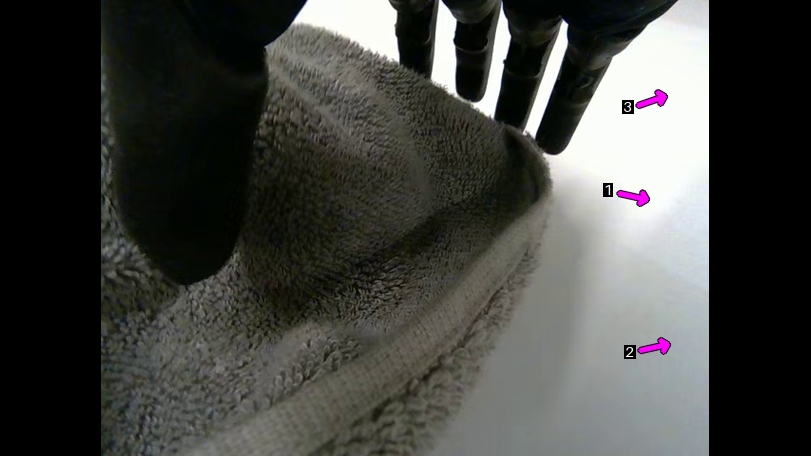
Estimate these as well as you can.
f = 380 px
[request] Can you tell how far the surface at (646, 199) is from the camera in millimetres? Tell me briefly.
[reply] 260 millimetres, roughly.
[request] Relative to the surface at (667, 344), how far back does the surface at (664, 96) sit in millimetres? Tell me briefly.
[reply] 136 millimetres.
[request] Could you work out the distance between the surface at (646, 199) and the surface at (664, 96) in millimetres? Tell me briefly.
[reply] roughly 138 millimetres
